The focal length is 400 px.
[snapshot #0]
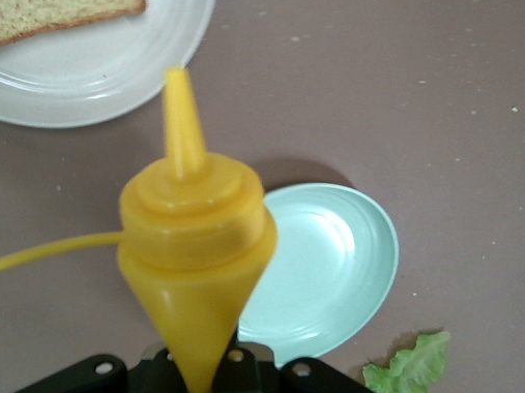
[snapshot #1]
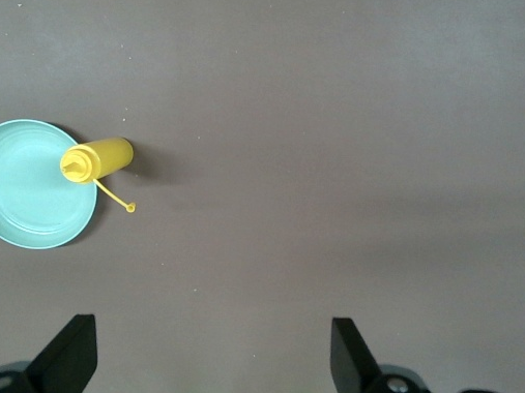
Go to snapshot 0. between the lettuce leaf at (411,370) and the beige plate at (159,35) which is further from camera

Probably the lettuce leaf.

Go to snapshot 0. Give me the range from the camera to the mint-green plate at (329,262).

38.9 centimetres or so.

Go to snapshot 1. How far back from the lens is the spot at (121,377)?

Approximately 68.6 centimetres.

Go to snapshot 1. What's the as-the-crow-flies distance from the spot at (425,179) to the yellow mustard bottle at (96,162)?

It comes to 46.9 centimetres.

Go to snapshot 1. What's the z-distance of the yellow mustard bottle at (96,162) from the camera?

Around 45.1 centimetres.

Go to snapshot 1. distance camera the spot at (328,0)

About 55.6 centimetres from the camera.

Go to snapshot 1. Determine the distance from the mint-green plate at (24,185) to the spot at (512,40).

Close to 75.3 centimetres.

